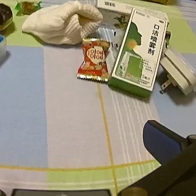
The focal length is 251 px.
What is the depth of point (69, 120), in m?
0.286
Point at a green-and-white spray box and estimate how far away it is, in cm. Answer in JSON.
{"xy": [139, 53], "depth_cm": 31.5}
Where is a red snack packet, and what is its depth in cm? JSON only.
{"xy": [94, 60], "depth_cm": 33.3}
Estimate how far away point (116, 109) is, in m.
0.305
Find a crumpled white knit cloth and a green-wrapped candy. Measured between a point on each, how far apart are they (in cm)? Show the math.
Crumpled white knit cloth: pixel (65, 23), depth ≈ 33.8 cm
Green-wrapped candy: pixel (28, 7), depth ≈ 39.3 cm
Offset in the image plane ≈ 6.8 cm
Depth offset = 39.3 - 33.8 = 5.5 cm
Distance = √(offset in the image plane² + depth offset²) = √(6.8² + 5.5²) = 8.7 cm
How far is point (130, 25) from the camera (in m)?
0.333
